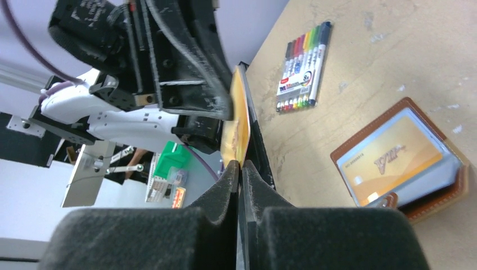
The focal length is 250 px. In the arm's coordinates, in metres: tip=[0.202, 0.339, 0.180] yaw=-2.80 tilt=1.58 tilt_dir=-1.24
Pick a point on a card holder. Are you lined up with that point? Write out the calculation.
Card holder: at (418, 208)
Spot straight below the gripper: (404, 216)
Offset right in the image ~ 0.016 m
Offset up in the image ~ 0.000 m
Image right, in the arm's axes = (cos(yaw), sin(yaw)) = (cos(-2.80), sin(-2.80)) = (-0.942, -0.335)
Image up, in the arm's axes = (-sin(yaw), cos(yaw)) = (0.335, -0.942)
Move = offset right * image right + offset up * image up = 0.016 * (-0.942, -0.335) + 0.000 * (0.335, -0.942) = (-0.015, -0.005) m
New position = tip + move = (0.202, 0.339) + (-0.015, -0.005) = (0.187, 0.334) m
Distance to move = sqrt((-0.015)**2 + (-0.005)**2) = 0.016 m
Lined up (within 0.02 m)? 0.016 < 0.02, so yes
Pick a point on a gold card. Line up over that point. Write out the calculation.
Gold card: at (398, 154)
Spot straight below the gripper: (404, 216)
Offset right in the image ~ 0.024 m (measured parallel to the ground, though from here the point appears left of the landing spot)
Offset up in the image ~ 0.049 m
Image right, in the arm's axes = (cos(yaw), sin(yaw)) = (cos(-2.80), sin(-2.80)) = (-0.942, -0.335)
Image up, in the arm's axes = (-sin(yaw), cos(yaw)) = (0.335, -0.942)
Move = offset right * image right + offset up * image up = 0.024 * (-0.942, -0.335) + 0.049 * (0.335, -0.942) = (-0.006, -0.054) m
New position = tip + move = (0.202, 0.339) + (-0.006, -0.054) = (0.196, 0.285) m
Distance to move = sqrt((-0.006)**2 + (-0.054)**2) = 0.054 m
Lined up already (within 0.02 m)? 0.054 >= 0.02, so no
